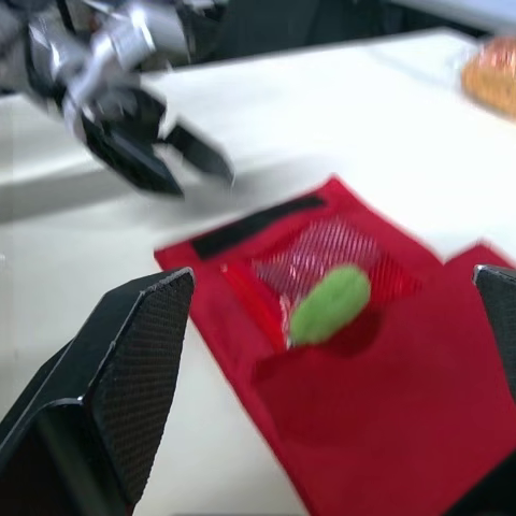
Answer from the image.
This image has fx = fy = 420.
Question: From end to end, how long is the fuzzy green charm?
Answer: around 5.5 cm

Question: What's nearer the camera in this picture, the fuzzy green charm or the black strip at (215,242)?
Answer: the fuzzy green charm

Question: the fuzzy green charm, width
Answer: around 2.6 cm

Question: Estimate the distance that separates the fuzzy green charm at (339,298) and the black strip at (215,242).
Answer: around 14.9 cm

